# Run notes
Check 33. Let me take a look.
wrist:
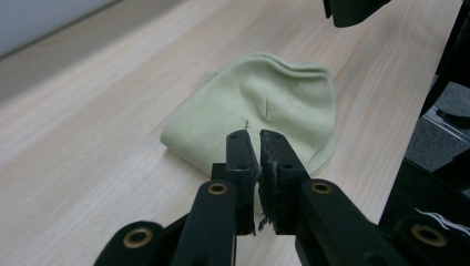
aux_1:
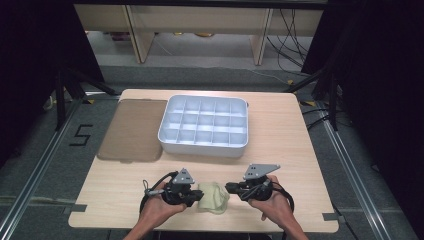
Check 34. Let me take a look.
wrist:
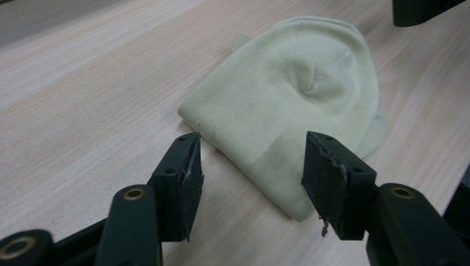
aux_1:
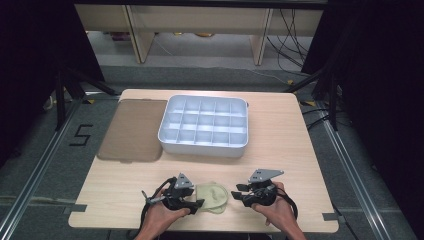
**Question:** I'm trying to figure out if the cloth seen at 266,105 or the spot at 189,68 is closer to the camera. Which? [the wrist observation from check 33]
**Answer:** cloth seen at 266,105

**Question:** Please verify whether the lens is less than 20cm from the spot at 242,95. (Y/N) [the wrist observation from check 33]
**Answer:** Y

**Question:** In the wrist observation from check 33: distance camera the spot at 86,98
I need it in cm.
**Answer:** 15.3

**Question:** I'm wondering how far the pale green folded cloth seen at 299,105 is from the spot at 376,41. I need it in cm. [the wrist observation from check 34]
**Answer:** 11.1

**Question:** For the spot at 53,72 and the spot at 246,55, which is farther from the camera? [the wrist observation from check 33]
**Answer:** spot at 246,55

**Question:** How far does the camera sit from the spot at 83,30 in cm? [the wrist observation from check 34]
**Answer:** 14.0

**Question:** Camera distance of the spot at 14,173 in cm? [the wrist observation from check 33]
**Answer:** 12.8

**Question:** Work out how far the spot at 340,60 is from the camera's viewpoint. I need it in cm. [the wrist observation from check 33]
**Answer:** 21.0

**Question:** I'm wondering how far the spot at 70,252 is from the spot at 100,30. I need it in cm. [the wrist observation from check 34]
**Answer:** 12.8

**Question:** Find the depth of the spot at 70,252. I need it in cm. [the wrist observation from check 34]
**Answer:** 5.9

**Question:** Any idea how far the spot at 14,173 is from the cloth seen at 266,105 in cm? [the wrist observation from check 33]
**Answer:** 14.1

